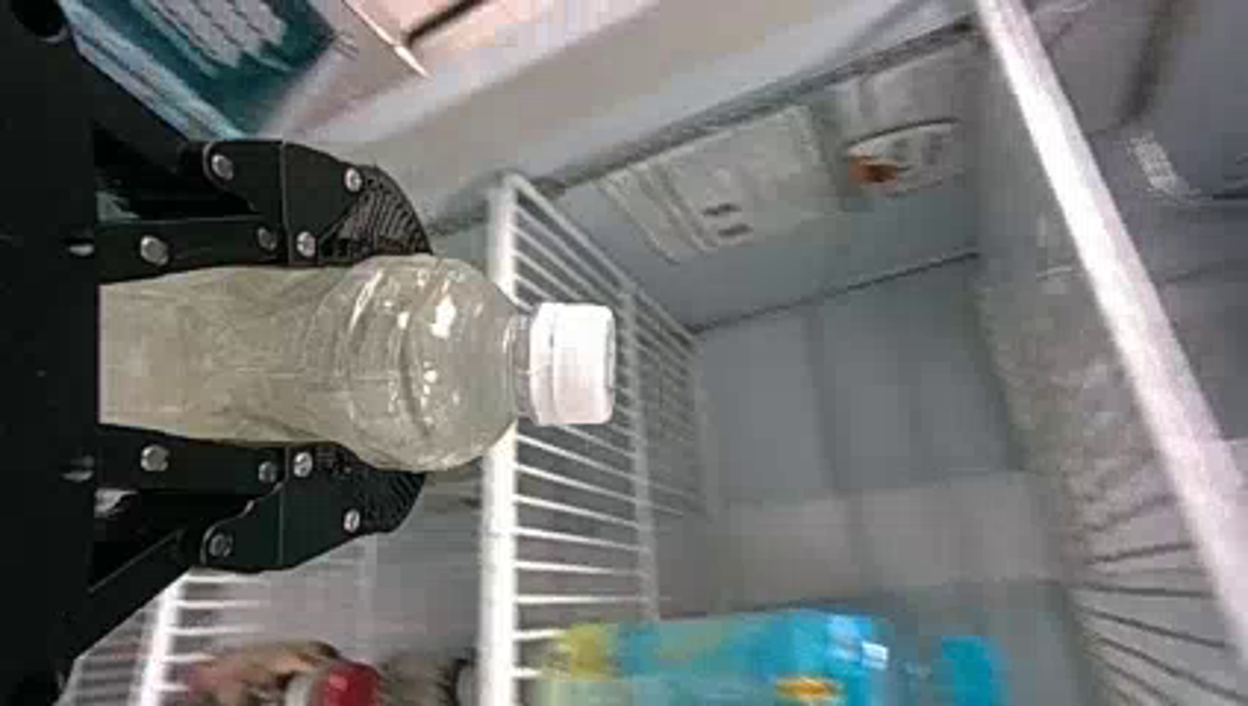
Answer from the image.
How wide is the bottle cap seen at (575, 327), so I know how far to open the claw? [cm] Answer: 2.0
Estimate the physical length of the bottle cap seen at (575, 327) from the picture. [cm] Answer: 2.8
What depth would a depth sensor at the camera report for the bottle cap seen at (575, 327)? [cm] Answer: 15.3
